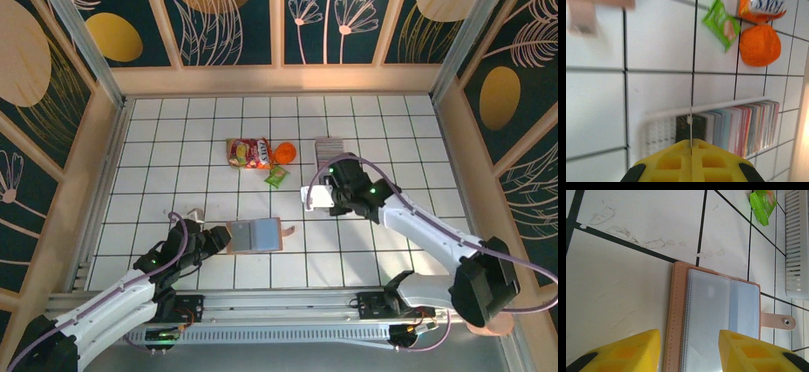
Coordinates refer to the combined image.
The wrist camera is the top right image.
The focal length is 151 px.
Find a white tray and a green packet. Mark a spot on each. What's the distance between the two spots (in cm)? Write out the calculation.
White tray: pixel (657, 134), depth ≈ 21.5 cm
Green packet: pixel (723, 24), depth ≈ 23.2 cm
Offset in the image plane ≈ 19.3 cm
Depth offset = 23.2 − 21.5 = 1.7 cm
Total distance = √(offset in the image plane² + depth offset²) = √(19.3² + 1.7²) = 19.4 cm
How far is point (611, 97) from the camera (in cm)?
17.8
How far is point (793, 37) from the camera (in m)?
0.38
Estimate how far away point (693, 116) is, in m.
0.20
